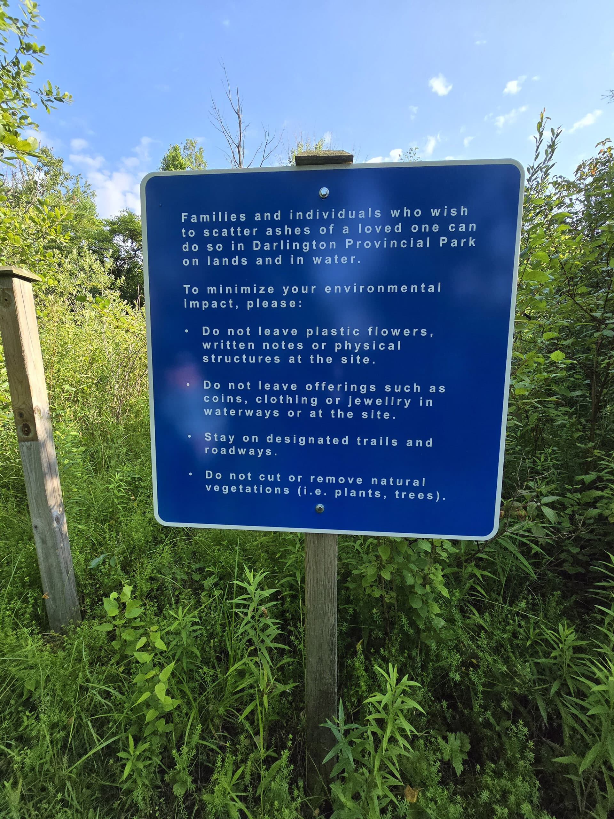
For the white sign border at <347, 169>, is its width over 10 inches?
yes
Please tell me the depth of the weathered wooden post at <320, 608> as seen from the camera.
34.6 inches
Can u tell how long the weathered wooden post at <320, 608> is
53.2 inches
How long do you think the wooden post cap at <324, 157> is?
3.9 inches
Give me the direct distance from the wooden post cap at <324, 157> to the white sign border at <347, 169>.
1.7 inches
